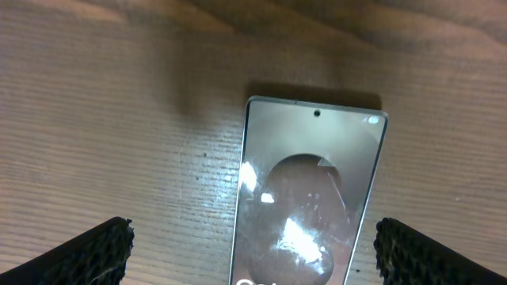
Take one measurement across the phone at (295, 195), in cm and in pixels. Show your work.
Real size ≈ 7.7 cm
Edges: (239, 189), (365, 204)
Size in pixels = sqrt((365 - 239)^2 + (204 - 189)^2) = 127 px
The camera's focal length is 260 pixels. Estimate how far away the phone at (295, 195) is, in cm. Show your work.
Distance from the camera = focal length * real size / size in pixels = 260 * 7.7 / 127 = 15.8 cm
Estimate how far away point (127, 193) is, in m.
0.170
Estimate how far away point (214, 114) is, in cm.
15.2
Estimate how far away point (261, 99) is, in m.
0.139
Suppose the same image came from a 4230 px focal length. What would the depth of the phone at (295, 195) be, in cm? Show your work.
Distance from the camera = focal length * real size / size in pixels = 4230 * 7.7 / 127 = 256.5 cm
